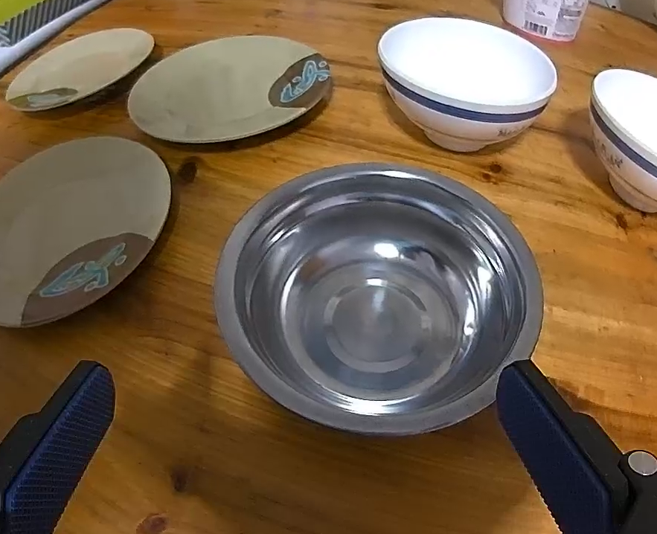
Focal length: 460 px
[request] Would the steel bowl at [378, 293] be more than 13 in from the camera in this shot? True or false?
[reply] False.
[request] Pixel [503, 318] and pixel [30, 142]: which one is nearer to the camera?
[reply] Of pixel [503, 318] and pixel [30, 142], the camera is closer to pixel [503, 318].
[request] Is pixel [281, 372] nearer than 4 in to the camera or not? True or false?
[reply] False.
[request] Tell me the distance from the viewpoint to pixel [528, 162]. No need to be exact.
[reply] The estimated depth of pixel [528, 162] from the camera is 11 in.
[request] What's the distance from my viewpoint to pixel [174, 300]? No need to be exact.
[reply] Pixel [174, 300] sits 9 in from the camera.
